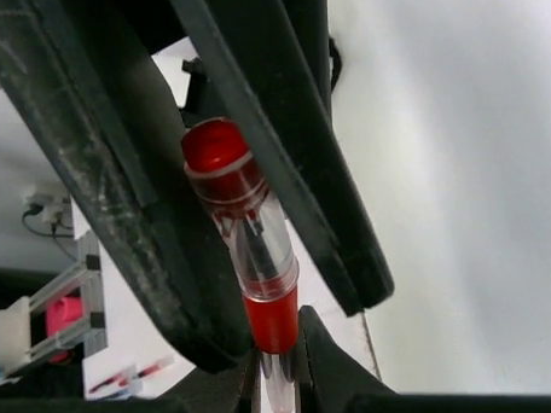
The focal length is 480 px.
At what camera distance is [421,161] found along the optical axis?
46.6 cm

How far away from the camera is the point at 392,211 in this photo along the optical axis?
0.478 m

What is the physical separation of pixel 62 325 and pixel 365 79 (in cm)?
72.9

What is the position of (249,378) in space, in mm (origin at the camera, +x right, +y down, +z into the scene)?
(-5, 35, 93)

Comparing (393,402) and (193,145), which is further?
(193,145)

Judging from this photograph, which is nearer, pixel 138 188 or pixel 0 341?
pixel 138 188

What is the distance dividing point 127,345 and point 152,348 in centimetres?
7.5

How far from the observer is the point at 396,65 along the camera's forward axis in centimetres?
50.7

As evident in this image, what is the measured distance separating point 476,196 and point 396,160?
9.3 centimetres

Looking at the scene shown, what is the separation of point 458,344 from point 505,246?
0.094 meters

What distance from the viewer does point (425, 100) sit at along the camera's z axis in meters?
0.474

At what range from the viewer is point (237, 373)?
89mm

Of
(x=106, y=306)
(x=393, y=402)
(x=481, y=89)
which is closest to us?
(x=393, y=402)

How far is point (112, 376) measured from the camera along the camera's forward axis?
778 millimetres

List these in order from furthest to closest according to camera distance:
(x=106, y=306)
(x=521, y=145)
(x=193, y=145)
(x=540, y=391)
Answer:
(x=106, y=306)
(x=521, y=145)
(x=540, y=391)
(x=193, y=145)

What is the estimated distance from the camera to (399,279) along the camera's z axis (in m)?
0.457

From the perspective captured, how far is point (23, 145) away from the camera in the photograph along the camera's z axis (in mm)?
1144

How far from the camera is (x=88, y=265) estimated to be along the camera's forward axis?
870 millimetres

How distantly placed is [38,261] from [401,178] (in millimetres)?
1543

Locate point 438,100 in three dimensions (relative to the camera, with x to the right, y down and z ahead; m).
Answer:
(0.158, -0.102, 0.466)

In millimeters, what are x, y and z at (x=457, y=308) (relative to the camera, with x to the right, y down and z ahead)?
(162, 91, 413)

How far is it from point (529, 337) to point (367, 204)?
0.201 metres
